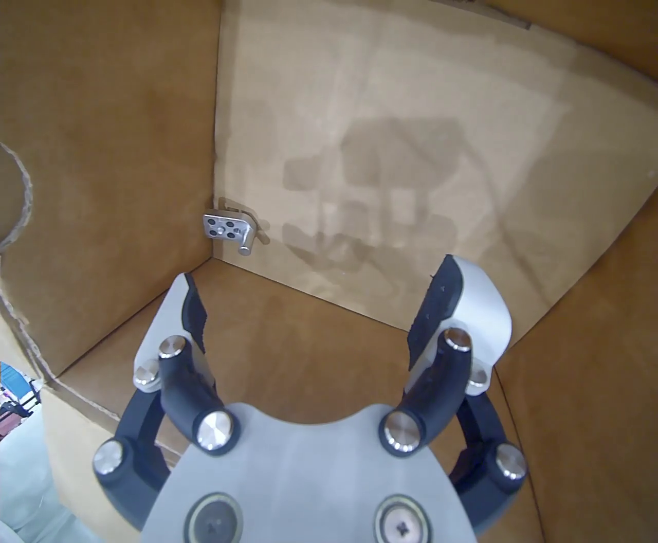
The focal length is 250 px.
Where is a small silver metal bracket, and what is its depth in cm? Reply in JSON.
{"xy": [222, 225], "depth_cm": 20.7}
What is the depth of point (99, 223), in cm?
13.0
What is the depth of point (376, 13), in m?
0.125
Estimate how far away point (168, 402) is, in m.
0.063
